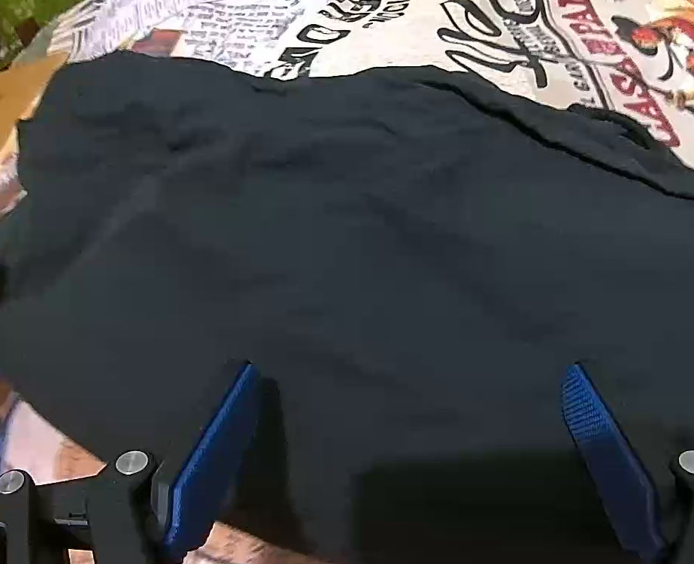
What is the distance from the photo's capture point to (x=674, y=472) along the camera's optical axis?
0.199 feet

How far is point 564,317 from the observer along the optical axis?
0.458 feet

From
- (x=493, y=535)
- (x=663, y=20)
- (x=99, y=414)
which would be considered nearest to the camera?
(x=493, y=535)

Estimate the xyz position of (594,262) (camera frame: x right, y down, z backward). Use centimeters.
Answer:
(8.6, -0.6, -14.5)

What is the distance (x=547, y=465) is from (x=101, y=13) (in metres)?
0.602

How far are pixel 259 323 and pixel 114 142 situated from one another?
12.9 cm

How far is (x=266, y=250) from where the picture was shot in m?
0.163

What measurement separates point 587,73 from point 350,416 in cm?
29.6

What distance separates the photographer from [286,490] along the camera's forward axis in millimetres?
127

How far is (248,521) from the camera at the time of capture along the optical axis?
0.420 ft

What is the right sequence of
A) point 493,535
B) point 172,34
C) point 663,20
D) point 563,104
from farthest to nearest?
1. point 172,34
2. point 663,20
3. point 563,104
4. point 493,535

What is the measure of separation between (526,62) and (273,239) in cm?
23.0

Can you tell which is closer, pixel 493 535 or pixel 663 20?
pixel 493 535

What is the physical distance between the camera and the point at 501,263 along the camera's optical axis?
15.1 centimetres

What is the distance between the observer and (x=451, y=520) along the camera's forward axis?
0.385 feet

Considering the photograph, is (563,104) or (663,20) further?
(663,20)

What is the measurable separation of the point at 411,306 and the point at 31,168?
8.30 inches

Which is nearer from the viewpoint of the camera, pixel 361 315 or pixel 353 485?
pixel 353 485

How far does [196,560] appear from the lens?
0.155 m

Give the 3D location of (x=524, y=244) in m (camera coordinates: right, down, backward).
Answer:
(0.062, -0.013, -0.152)

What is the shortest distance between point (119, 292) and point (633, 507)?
0.558 feet

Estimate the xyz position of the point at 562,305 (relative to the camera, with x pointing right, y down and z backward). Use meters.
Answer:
(0.071, 0.009, -0.142)

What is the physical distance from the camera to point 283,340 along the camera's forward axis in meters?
0.147
